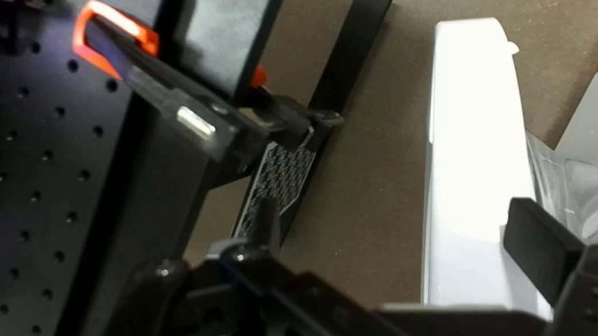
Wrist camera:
**I'd like to know the distance between pixel (49, 197) and pixel (19, 77). Answer in mm.**
About 66 millimetres.

**Tell me the distance from the camera to pixel (232, 96). Answer in mm.**
About 205 millimetres.

**Pixel (407, 129) and pixel (232, 96): distance? Answer in mm.**
About 741 millimetres.

